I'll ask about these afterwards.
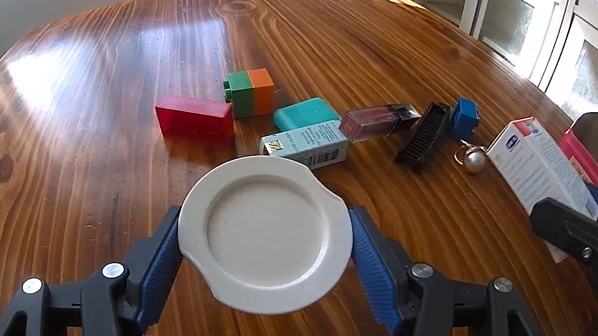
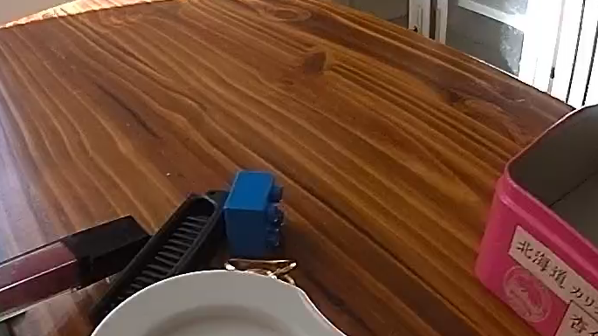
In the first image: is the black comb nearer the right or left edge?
Right.
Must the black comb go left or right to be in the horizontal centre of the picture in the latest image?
Right.
